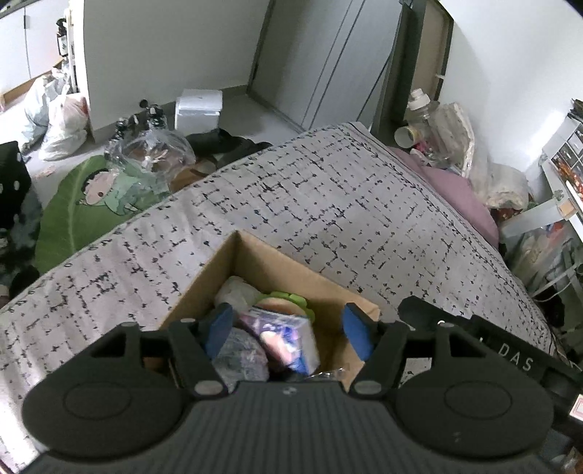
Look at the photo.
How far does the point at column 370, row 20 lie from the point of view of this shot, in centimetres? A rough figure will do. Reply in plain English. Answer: The range from the camera to the point at column 370, row 20 is 74 cm.
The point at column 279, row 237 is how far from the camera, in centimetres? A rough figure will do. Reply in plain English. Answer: Relative to the camera, the point at column 279, row 237 sits at a depth of 34 cm.
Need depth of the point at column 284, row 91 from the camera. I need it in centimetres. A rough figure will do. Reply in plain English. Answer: From the viewpoint of this photo, the point at column 284, row 91 is 121 cm away.
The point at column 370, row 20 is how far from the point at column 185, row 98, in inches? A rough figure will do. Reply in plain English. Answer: The vector from the point at column 185, row 98 to the point at column 370, row 20 has a length of 33 in.
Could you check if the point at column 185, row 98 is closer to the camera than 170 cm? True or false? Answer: true
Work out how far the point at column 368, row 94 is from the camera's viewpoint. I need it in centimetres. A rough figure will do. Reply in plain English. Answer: The depth of the point at column 368, row 94 is 95 cm.
